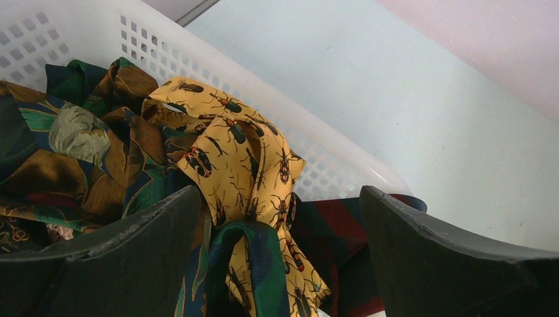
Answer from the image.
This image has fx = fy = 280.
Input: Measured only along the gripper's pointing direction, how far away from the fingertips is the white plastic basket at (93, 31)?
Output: 0.158 m
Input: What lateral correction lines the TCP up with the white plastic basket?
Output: 0.159 m to the left
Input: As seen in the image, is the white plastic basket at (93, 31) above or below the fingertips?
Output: above
